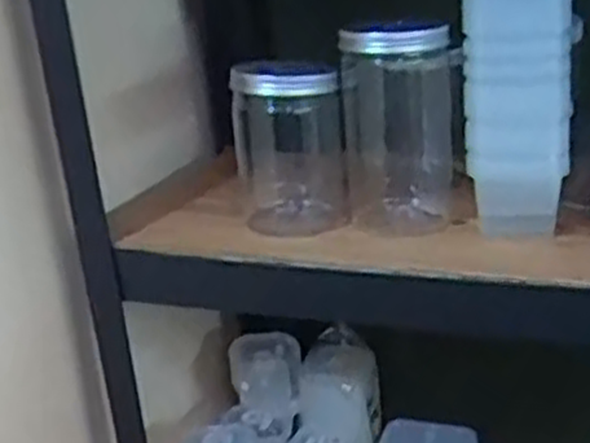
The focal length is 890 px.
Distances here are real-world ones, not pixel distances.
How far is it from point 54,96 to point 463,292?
1.183ft

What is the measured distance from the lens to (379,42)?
0.696 meters

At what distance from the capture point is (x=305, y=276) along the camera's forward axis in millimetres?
705

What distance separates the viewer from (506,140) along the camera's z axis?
0.679 meters

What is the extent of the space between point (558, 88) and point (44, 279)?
0.479 m

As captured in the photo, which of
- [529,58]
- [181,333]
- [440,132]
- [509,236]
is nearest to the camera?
[529,58]

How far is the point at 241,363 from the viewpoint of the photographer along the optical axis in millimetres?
1022

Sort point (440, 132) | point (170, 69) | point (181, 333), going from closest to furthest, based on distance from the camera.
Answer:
point (440, 132), point (170, 69), point (181, 333)

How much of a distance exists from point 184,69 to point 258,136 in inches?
10.36

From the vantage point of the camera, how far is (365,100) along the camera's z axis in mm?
751

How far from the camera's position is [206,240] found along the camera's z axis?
0.754 meters

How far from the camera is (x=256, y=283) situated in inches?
28.65

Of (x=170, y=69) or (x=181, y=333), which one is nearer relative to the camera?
(x=170, y=69)

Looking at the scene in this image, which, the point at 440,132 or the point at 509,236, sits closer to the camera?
the point at 509,236

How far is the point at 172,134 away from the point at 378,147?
0.287m

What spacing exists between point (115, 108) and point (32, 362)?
27.6 cm

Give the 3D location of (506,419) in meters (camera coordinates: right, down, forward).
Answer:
(0.247, 0.230, 1.013)

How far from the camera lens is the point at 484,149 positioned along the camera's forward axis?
68.8 centimetres

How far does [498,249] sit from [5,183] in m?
0.428

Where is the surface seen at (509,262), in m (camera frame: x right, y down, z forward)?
(0.160, 0.030, 0.652)

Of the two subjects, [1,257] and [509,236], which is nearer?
[509,236]

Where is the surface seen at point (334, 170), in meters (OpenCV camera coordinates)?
(0.035, -0.045, 0.786)

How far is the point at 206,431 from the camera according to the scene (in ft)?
3.063
